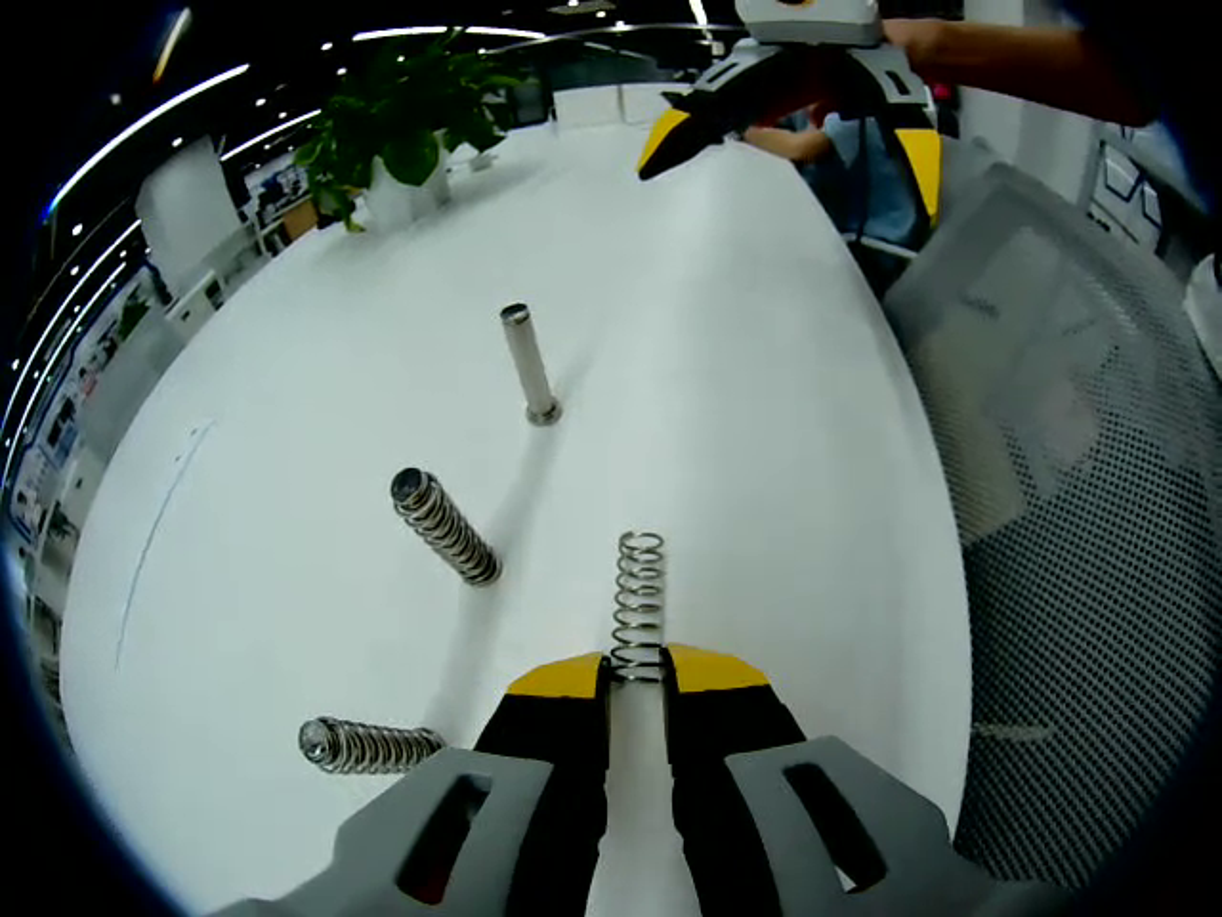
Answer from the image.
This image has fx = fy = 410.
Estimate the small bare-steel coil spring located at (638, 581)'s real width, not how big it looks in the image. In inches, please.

0.7 inches.

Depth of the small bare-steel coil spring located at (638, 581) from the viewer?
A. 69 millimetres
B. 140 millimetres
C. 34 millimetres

B

